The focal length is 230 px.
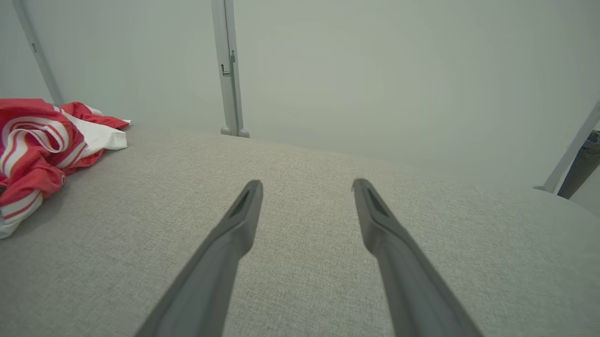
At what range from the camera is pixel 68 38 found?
2.718 ft

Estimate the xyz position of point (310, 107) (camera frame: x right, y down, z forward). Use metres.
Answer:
(0.030, -0.174, 0.678)

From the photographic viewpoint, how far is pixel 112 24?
73.9 cm

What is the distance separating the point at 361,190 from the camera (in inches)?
3.77

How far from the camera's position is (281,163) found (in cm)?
35.7

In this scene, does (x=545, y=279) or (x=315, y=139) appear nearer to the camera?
(x=545, y=279)

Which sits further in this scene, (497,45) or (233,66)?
(233,66)

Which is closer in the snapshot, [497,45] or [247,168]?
[247,168]

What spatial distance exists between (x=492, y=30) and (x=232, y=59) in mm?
643

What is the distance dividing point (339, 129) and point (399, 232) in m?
0.624

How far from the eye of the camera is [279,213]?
256 millimetres

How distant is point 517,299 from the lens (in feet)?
0.619

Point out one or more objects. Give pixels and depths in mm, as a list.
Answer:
- upright grey post [227,70]: 701 mm
- pale wall [375,70]: 578 mm

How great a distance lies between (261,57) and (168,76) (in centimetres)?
35.9

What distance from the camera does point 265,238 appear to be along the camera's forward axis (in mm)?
224

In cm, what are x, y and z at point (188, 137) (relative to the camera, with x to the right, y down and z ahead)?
(-21.2, -5.7, 44.0)

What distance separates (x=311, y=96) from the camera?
0.661m

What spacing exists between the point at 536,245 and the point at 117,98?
1.237 meters
